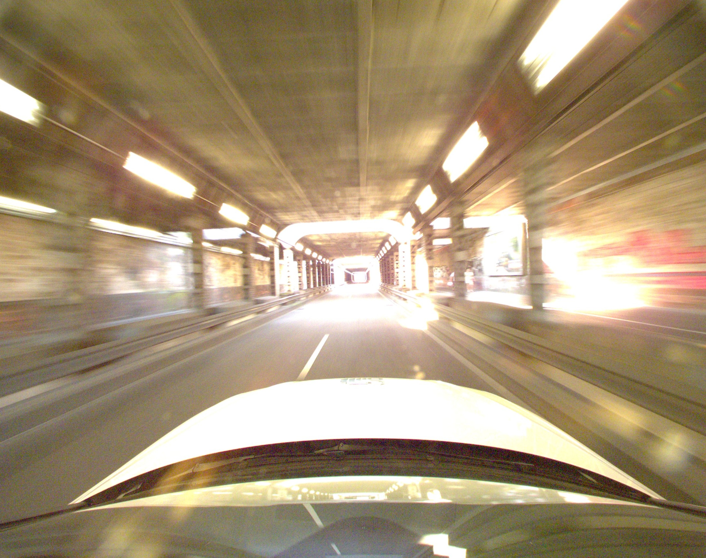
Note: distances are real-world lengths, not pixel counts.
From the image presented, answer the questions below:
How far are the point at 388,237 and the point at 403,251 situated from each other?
3318mm

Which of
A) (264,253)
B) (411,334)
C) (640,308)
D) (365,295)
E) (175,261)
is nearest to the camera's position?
(411,334)

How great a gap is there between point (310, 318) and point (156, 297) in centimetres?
933

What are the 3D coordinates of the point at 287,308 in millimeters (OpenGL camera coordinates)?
(-3713, -1611, -13969)

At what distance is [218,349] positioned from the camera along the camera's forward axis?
6.52 metres

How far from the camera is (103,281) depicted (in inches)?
444

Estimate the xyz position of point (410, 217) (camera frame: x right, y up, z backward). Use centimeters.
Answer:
(244, 275, -1220)

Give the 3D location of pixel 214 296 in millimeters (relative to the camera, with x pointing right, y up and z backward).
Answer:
(-10583, -1364, -19433)

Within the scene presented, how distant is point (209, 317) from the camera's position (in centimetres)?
739

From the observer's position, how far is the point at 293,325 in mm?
9377

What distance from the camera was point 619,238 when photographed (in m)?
9.20

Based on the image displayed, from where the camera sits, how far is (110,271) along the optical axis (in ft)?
38.0

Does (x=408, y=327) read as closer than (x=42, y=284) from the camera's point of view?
Yes

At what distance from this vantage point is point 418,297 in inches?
432

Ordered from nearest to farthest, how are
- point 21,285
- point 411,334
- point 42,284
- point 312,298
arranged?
point 411,334, point 21,285, point 42,284, point 312,298

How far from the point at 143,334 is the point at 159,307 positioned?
11020 mm

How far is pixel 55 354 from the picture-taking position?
3723mm

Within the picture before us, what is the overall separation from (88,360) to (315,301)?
1585cm

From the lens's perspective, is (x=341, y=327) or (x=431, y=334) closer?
(x=431, y=334)

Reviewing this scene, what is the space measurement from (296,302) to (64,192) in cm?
1307

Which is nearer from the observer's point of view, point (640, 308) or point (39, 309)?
point (640, 308)

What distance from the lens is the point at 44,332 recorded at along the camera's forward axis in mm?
8967

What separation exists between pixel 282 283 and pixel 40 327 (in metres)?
27.5
